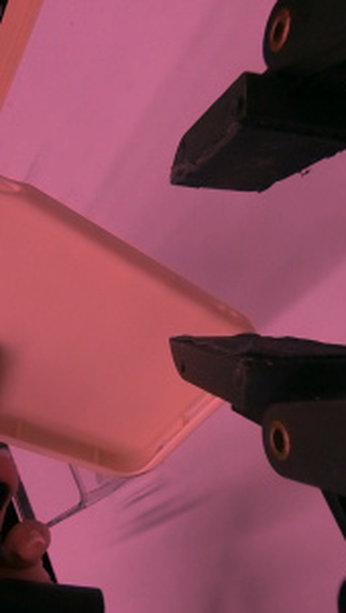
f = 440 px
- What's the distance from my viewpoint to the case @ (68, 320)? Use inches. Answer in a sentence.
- The estimated depth of the case @ (68, 320) from the camera is 5.2 inches.
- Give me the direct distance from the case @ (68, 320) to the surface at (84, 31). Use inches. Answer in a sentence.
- The vector from the case @ (68, 320) to the surface at (84, 31) has a length of 11.9 inches.
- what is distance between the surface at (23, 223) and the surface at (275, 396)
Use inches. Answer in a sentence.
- The 3D distance between the surface at (23, 223) and the surface at (275, 396) comes to 2.9 inches.
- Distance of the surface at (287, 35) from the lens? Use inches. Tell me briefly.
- The depth at the surface at (287, 35) is 2.5 inches.
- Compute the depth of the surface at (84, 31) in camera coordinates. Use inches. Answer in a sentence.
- Relative to the camera, the surface at (84, 31) sits at a depth of 13.3 inches.
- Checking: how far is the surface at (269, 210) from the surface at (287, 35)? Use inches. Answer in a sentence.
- The surface at (269, 210) and the surface at (287, 35) are 7.2 inches apart.
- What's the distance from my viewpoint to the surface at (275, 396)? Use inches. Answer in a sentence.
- The camera is separated from the surface at (275, 396) by 2.8 inches.
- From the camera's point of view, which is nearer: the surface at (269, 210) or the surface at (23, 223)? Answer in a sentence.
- Between the surface at (269, 210) and the surface at (23, 223), the one more in the foreground is the surface at (23, 223).
